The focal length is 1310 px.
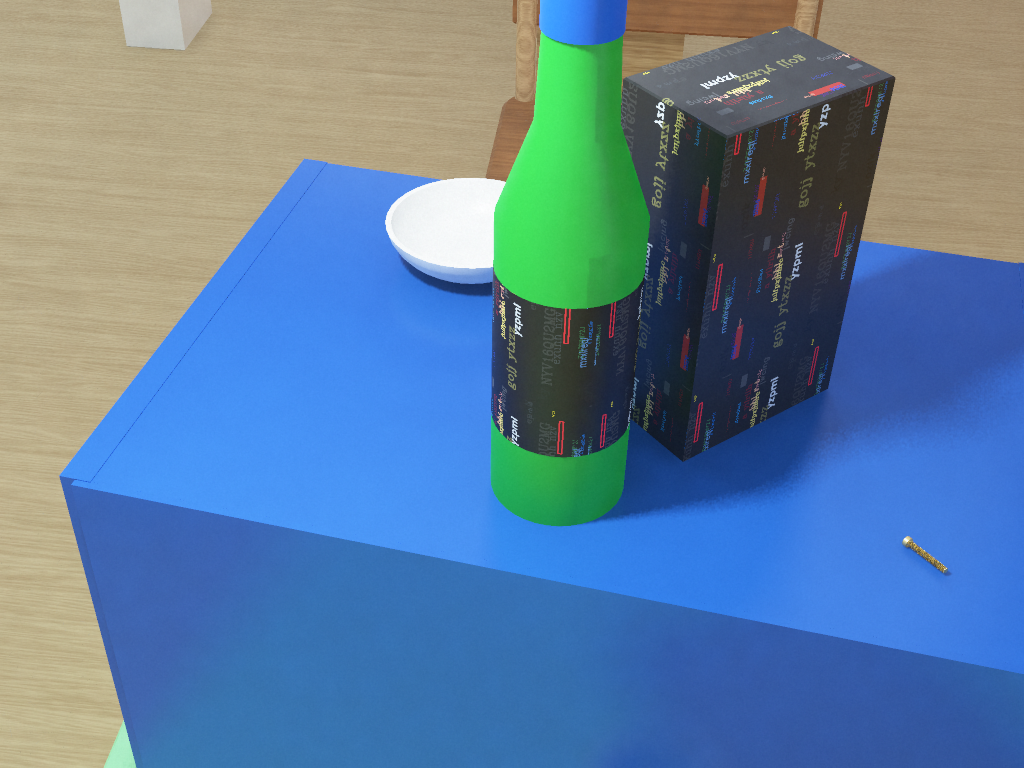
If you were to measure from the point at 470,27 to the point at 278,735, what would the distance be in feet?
9.03

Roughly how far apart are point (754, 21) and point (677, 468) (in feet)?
4.39

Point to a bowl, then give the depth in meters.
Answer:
(447, 228), 0.746 meters

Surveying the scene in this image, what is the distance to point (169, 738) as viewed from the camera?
0.69m

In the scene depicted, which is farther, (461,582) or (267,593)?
(267,593)

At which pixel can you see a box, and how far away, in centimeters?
[747, 227], 53.6 centimeters

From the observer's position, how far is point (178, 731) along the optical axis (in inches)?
26.87

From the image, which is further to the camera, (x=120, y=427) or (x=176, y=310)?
(x=176, y=310)

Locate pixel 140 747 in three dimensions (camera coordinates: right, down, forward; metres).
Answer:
(-0.198, 0.194, 0.701)

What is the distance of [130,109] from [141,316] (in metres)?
0.78

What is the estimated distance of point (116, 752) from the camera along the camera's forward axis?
82.6cm

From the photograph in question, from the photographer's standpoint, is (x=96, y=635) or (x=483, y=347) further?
(x=96, y=635)

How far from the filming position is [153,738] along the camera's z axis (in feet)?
2.27

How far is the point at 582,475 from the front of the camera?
0.55 m

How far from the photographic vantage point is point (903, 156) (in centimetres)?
274.2

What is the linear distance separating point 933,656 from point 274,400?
31.8 cm

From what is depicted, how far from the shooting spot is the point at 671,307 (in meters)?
0.57

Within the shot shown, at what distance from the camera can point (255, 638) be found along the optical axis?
61.8 centimetres

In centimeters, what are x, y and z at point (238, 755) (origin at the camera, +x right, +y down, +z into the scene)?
(-14.2, 19.3, 68.2)
